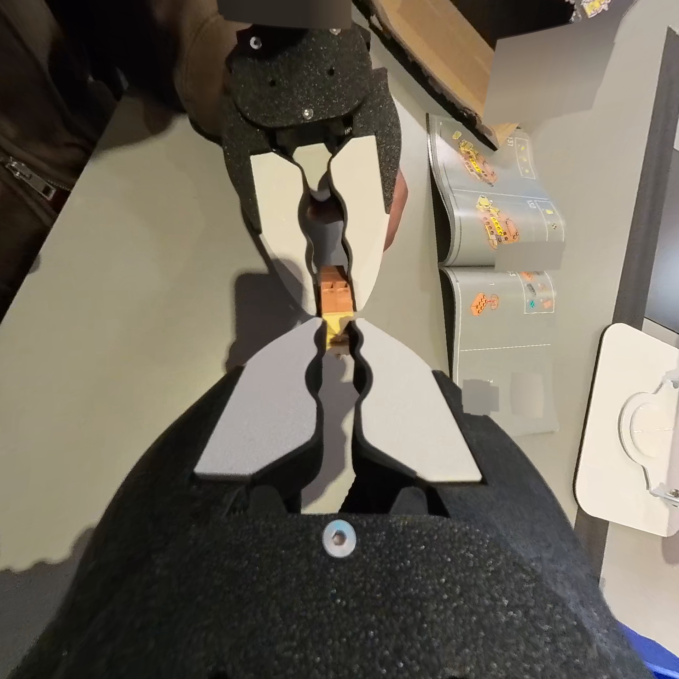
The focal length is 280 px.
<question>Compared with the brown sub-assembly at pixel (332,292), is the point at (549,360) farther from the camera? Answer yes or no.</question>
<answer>Yes</answer>
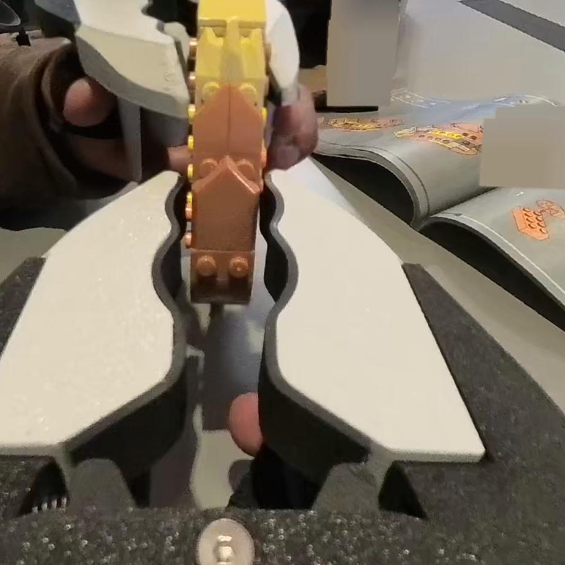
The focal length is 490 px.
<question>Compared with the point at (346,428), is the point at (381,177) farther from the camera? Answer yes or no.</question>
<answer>Yes</answer>
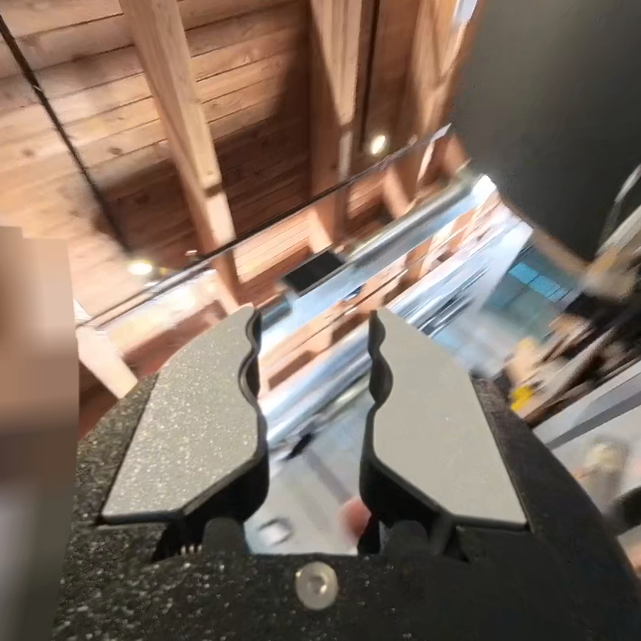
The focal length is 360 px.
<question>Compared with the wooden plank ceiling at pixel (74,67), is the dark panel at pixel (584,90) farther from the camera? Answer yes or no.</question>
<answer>No</answer>
